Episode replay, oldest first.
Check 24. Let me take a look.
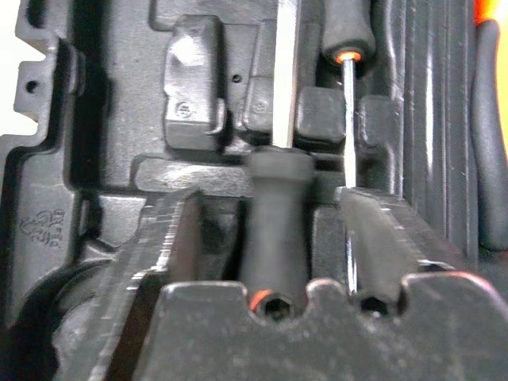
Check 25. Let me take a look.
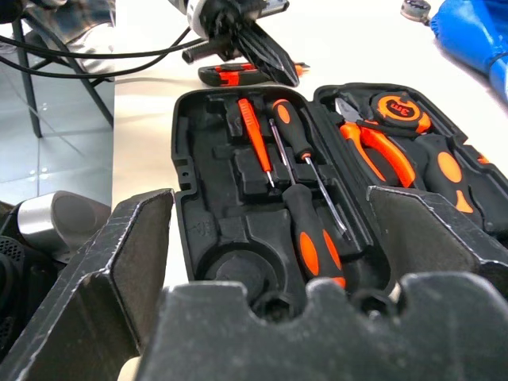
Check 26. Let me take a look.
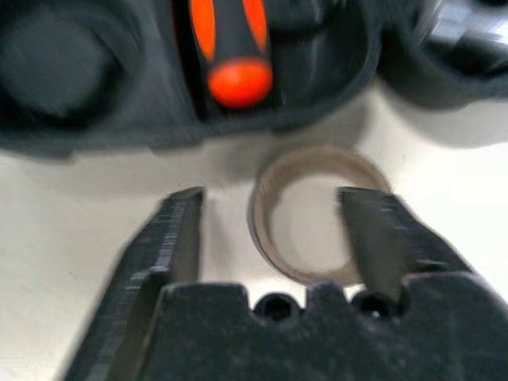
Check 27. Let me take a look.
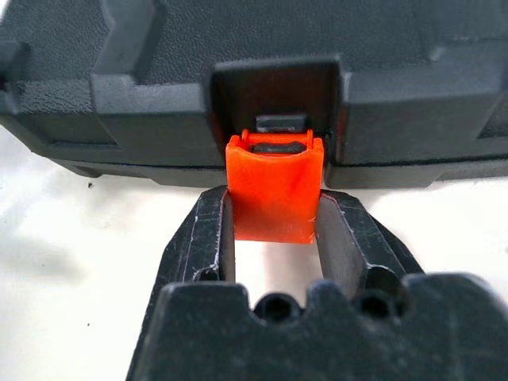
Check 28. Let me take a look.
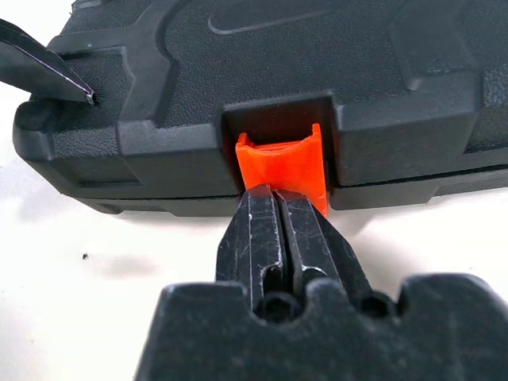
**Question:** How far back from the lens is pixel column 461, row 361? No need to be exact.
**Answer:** 4 centimetres

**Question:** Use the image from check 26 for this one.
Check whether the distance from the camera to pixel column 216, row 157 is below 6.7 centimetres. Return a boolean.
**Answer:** false

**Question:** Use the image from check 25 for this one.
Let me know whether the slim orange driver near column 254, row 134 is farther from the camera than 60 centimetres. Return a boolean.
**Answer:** false

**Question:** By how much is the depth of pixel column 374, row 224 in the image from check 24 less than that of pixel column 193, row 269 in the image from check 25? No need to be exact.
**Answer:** 12 centimetres

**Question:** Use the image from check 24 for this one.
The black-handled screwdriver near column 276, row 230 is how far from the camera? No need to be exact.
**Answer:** 10 centimetres

